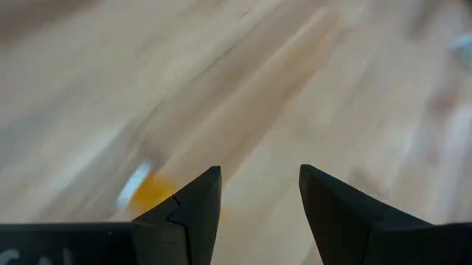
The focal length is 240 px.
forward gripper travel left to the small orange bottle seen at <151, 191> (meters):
0.046
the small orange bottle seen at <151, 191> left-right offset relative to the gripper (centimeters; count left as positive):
+7.1
